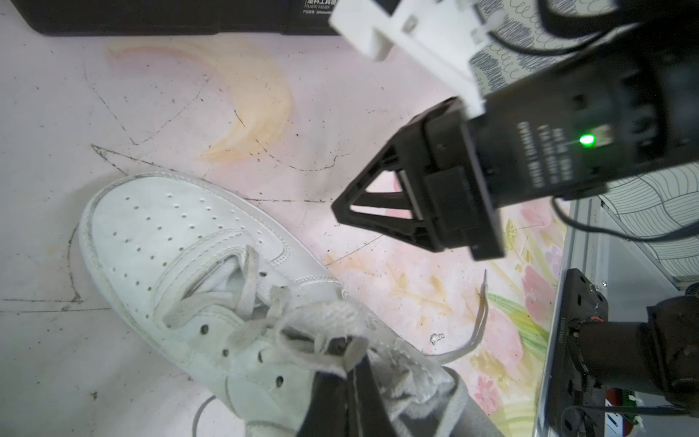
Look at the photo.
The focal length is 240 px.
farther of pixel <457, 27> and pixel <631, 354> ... Pixel <631, 354>.
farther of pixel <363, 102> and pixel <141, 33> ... Pixel <363, 102>.
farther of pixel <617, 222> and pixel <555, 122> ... Pixel <617, 222>.
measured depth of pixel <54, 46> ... 18 centimetres.
